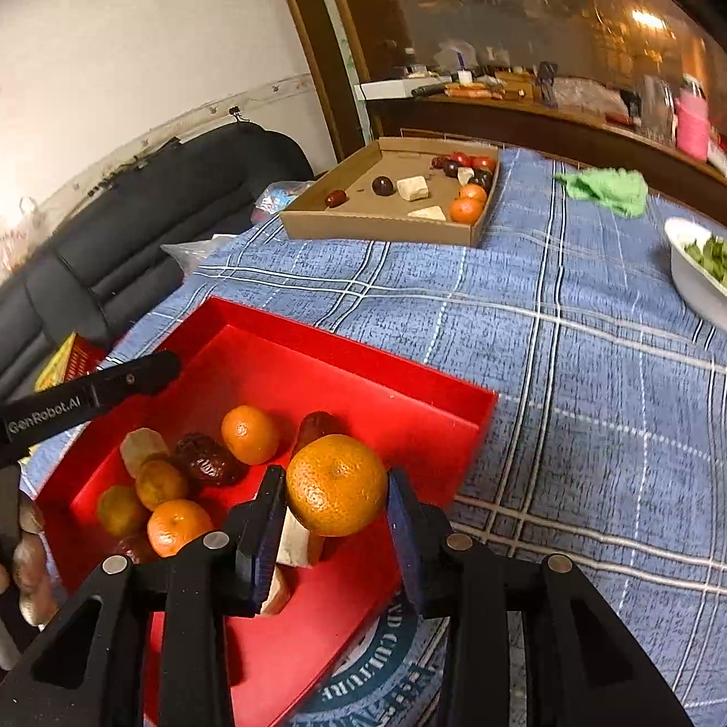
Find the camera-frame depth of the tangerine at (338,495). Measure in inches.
It's about 4.0in away.
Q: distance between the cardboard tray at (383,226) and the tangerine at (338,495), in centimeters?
Roughly 26.6cm.
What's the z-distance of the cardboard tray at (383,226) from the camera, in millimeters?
About 291mm.
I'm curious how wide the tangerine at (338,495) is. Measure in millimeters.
Something like 33mm.
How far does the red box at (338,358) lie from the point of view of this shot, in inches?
Roughly 8.6in.
